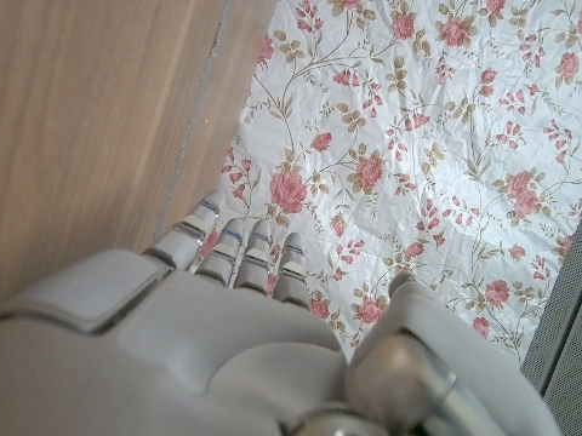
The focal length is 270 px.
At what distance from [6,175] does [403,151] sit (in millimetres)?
617

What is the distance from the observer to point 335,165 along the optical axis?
1.901 feet

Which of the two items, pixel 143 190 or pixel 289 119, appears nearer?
pixel 143 190

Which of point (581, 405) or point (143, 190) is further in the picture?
point (581, 405)

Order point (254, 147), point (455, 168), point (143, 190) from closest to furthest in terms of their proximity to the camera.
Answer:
1. point (143, 190)
2. point (254, 147)
3. point (455, 168)

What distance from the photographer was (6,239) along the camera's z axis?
0.344 feet

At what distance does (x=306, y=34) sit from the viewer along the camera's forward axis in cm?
55.1

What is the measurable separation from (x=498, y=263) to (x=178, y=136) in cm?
71.3

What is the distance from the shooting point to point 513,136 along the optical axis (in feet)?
2.05

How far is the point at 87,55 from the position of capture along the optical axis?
0.388 feet

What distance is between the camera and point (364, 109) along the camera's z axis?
57.8 cm

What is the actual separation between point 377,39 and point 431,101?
0.16m

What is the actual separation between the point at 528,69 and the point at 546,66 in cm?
4.2

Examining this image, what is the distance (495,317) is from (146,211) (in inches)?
30.13

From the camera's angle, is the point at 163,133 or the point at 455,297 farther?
the point at 455,297

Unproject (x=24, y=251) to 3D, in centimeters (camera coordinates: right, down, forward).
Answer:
(-12.2, 1.4, 11.6)

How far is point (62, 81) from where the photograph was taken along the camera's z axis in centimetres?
10.9

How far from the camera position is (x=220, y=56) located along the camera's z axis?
0.983 ft

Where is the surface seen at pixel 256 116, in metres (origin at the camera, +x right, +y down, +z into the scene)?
(-0.071, -0.187, 0.544)

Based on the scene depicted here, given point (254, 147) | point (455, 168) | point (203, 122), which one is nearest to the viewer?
point (203, 122)

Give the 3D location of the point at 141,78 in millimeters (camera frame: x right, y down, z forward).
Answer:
(-93, -80, 164)

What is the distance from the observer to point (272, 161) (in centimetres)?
55.3

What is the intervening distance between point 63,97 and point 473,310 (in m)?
0.78
